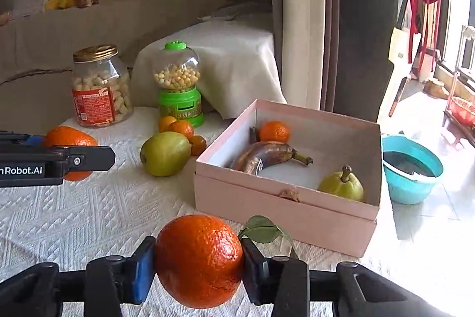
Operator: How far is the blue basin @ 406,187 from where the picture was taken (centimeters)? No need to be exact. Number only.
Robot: 104
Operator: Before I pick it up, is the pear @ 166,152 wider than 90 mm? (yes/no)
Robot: no
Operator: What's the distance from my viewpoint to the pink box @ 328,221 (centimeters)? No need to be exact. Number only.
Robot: 28
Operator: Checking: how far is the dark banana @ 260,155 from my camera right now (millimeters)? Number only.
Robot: 401
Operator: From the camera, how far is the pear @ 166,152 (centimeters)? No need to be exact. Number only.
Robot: 40
